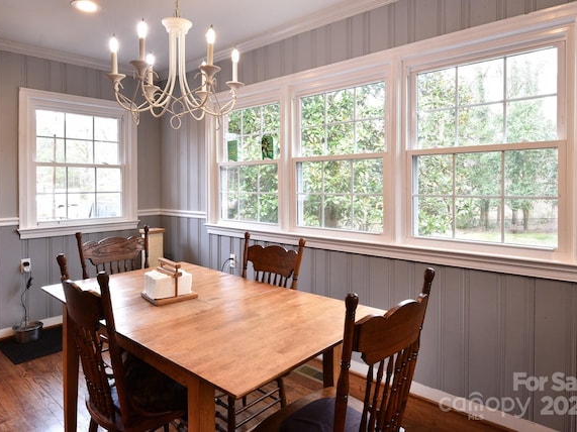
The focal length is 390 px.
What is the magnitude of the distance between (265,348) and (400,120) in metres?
1.74

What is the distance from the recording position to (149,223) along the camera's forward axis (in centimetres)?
435

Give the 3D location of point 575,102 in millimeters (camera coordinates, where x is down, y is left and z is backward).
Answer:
(-547, -1380, -1845)

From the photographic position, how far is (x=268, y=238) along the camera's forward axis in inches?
128

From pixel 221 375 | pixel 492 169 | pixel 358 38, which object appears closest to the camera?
pixel 221 375

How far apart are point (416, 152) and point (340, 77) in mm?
812

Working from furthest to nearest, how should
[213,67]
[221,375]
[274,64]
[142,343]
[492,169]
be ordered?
1. [274,64]
2. [492,169]
3. [213,67]
4. [142,343]
5. [221,375]

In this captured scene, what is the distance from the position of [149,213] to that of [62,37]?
185 cm

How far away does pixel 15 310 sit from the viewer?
3465mm

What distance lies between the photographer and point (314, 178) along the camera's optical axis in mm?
3005

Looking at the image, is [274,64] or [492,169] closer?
[492,169]

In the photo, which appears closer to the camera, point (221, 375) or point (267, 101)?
point (221, 375)

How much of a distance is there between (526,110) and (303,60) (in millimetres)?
1591

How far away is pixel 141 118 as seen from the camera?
4.25m

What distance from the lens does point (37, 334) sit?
3385mm

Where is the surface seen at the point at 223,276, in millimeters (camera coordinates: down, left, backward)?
(371, 398, -2399)

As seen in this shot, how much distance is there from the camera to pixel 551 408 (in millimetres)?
1971

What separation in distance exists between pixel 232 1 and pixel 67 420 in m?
2.61

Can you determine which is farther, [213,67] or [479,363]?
[479,363]

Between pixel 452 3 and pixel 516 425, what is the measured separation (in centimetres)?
236

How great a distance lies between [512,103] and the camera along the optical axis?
6.88ft

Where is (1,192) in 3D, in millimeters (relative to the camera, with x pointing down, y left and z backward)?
(-204, 2456, -3356)

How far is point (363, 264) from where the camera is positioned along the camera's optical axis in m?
2.66
